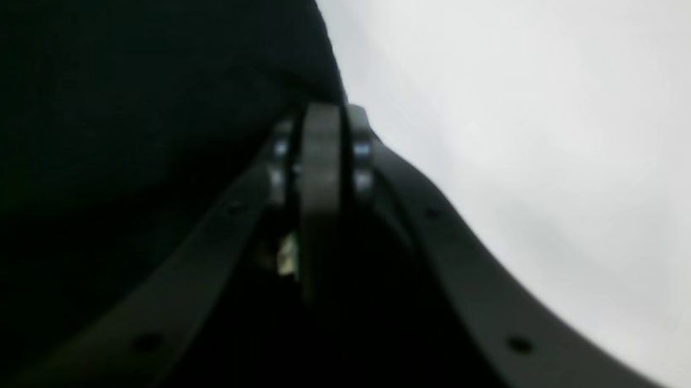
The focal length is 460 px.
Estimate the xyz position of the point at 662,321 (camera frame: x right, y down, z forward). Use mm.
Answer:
(84, 34, 126)

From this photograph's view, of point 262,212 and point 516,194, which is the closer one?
point 262,212

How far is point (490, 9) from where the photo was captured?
0.441 ft

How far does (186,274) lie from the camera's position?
0.069 m

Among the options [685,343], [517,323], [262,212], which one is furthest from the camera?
[685,343]

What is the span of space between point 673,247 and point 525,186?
0.041 m

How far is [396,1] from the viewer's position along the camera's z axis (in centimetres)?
13.7

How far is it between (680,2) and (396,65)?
0.081m

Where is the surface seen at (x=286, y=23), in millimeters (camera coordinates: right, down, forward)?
(-17, -50, 132)

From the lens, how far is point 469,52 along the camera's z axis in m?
0.135

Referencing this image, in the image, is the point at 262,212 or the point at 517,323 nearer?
the point at 517,323

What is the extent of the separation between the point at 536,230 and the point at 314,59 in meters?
0.079

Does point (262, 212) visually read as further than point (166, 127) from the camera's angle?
No

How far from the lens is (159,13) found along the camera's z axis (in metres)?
0.135

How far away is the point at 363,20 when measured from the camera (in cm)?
13.7

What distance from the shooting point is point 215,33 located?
0.134 m

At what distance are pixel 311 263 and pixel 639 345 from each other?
3.66 inches

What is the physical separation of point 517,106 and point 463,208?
0.033m

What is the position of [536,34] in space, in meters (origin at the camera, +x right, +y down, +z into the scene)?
(0.055, -0.046, 0.133)

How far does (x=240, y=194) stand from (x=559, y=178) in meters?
0.090

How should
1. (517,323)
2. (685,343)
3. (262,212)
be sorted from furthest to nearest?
(685,343) > (262,212) > (517,323)

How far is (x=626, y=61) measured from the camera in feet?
0.427

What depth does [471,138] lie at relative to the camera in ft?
0.437
